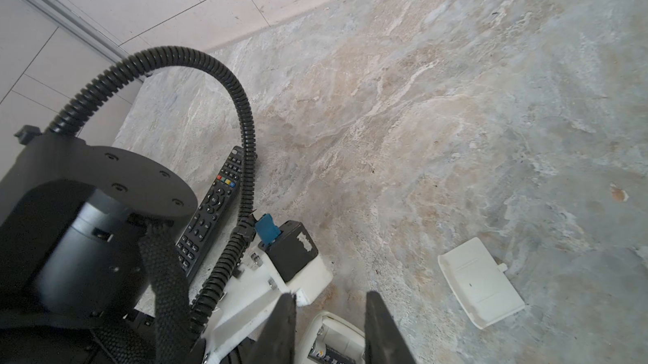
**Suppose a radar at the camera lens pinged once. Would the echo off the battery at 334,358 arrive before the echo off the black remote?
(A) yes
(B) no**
A

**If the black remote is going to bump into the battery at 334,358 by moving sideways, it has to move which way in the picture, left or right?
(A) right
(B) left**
A

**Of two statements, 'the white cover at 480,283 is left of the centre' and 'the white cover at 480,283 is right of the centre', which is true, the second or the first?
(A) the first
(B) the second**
B

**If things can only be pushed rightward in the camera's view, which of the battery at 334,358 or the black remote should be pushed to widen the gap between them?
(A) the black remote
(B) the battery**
B

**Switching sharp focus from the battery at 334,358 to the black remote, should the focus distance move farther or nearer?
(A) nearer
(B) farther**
B

